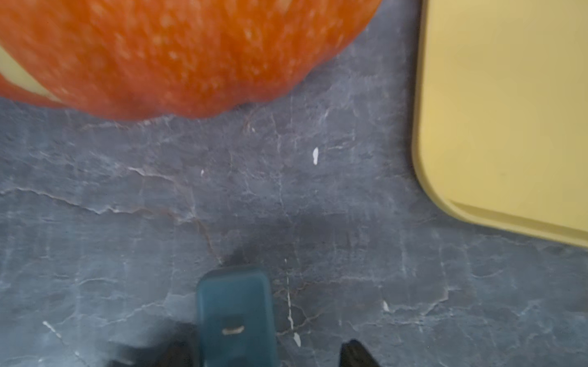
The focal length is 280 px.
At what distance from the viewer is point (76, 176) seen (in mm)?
132

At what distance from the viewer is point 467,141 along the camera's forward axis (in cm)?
16.7

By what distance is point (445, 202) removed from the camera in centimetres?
14.4

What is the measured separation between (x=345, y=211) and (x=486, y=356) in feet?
0.33

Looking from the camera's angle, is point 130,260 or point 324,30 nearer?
point 324,30

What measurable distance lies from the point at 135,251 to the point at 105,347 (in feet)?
0.14

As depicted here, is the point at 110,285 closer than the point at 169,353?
No

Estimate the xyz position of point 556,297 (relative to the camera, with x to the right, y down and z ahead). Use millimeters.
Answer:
(140, 58, 163)

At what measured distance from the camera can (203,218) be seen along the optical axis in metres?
0.14

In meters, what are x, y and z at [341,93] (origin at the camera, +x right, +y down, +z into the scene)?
(0.026, -0.048, 0.166)

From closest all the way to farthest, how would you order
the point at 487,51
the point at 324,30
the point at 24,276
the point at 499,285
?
the point at 324,30 → the point at 24,276 → the point at 499,285 → the point at 487,51

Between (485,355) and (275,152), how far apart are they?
14.7 centimetres

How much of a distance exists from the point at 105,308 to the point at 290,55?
0.13 meters

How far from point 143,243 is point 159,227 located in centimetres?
1.1

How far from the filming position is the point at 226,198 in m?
0.14

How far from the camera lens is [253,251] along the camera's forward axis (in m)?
0.14

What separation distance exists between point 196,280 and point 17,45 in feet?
0.35

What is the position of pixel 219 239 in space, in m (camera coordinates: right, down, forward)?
(-0.039, 0.027, 0.138)

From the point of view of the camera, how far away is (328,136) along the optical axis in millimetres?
160

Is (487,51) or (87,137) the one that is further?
(487,51)

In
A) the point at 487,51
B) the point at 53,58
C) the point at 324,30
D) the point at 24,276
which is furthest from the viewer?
the point at 487,51

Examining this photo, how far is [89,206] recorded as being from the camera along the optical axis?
131mm

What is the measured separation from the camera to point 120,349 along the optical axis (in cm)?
12.0
